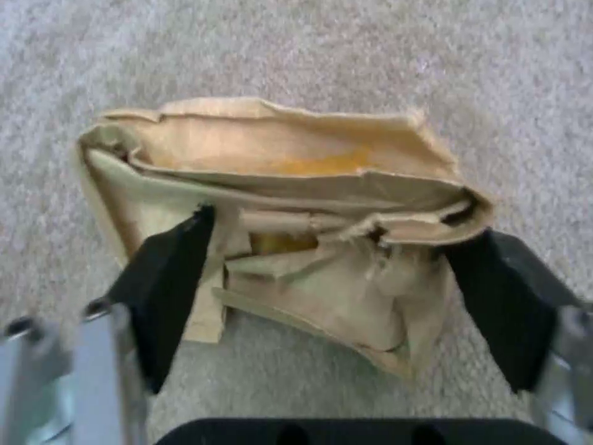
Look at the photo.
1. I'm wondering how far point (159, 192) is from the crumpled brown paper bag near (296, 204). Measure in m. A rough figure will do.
The real-world distance between the crumpled brown paper bag near (296, 204) and point (159, 192) is approximately 0.06 meters.
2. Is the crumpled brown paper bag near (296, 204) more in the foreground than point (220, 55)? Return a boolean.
True
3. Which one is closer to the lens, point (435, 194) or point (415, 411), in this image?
Of point (435, 194) and point (415, 411), nearest the camera position is point (435, 194).
